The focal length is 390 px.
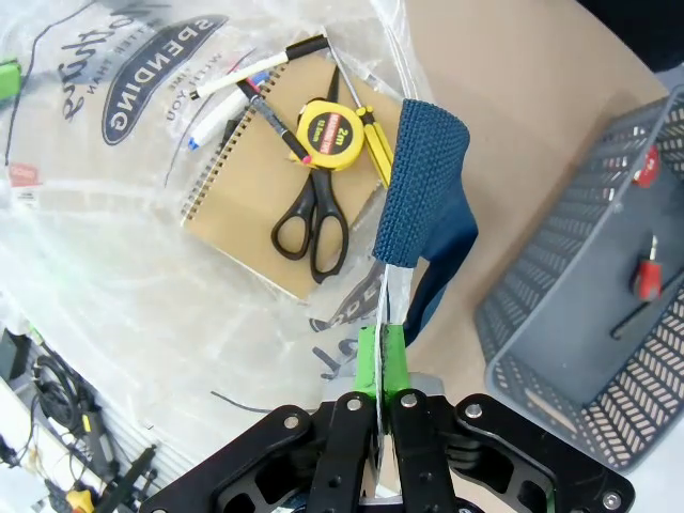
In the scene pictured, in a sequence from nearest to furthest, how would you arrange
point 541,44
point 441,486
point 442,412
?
point 441,486 → point 442,412 → point 541,44

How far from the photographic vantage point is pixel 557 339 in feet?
1.192

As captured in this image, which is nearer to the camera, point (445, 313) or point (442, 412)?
point (442, 412)

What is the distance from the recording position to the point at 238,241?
324 mm

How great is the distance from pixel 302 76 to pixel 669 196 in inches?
15.82

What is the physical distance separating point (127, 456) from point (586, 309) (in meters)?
0.769

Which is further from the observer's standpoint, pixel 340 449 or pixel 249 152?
pixel 249 152

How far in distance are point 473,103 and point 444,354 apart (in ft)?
0.801

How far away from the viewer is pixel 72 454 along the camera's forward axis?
57.7 centimetres

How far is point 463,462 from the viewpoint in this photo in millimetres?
98

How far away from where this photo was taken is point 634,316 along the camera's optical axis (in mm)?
348

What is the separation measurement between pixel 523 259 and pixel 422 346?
5.08 inches

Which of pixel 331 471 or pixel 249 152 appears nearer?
pixel 331 471

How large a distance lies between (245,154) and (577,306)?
0.358m

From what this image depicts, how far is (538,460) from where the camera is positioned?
77mm

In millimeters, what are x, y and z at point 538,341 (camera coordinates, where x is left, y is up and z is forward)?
(-198, -82, 366)

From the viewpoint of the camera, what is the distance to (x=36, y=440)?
584mm

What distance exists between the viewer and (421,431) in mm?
89

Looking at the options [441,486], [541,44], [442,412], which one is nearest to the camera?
[441,486]

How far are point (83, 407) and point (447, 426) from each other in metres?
0.718

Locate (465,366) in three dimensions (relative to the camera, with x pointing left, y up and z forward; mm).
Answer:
(-119, -104, 372)

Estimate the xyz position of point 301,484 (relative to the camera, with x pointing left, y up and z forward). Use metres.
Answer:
(0.014, -0.065, 0.101)

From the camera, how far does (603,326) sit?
0.357m
